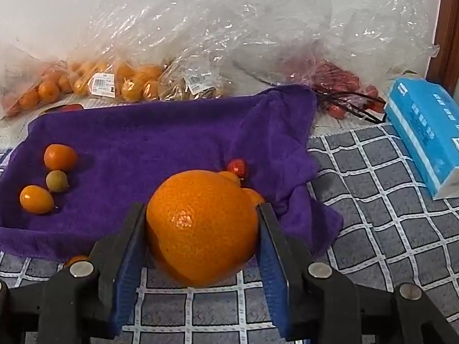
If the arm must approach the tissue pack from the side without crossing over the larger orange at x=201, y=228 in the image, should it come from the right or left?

right

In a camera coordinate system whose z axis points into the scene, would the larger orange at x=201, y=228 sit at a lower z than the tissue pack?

yes

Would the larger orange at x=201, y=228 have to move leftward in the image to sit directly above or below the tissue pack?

no

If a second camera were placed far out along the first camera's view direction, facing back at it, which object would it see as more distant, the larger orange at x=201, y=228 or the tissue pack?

the larger orange

